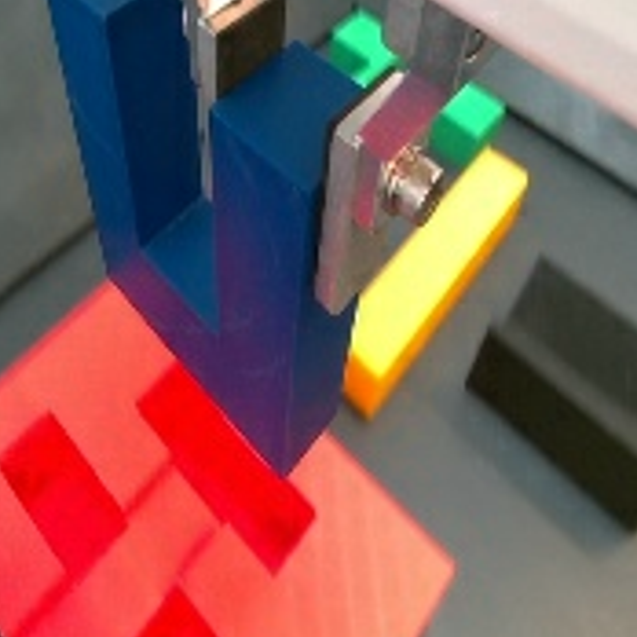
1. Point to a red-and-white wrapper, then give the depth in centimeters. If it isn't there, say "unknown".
unknown
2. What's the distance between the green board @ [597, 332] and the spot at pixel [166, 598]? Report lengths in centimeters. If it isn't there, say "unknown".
unknown
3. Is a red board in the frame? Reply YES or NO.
YES
